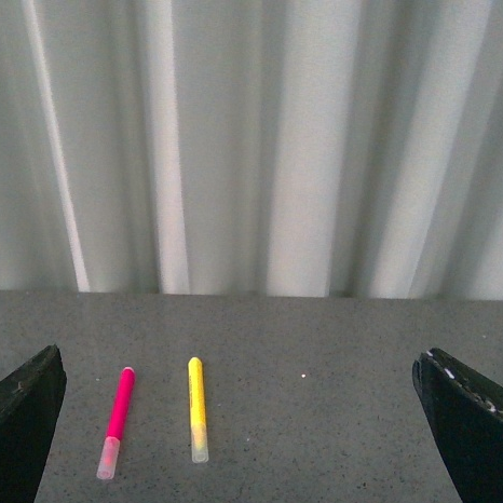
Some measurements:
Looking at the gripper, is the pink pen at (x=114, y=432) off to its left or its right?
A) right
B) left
B)
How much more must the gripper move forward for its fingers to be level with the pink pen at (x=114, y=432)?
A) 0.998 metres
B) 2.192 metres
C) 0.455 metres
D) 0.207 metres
D)
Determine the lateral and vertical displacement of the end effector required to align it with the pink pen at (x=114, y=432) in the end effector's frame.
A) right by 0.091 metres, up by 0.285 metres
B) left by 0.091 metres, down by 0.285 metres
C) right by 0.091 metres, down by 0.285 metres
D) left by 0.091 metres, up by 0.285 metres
B)
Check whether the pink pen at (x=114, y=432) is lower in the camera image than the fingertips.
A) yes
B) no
A)
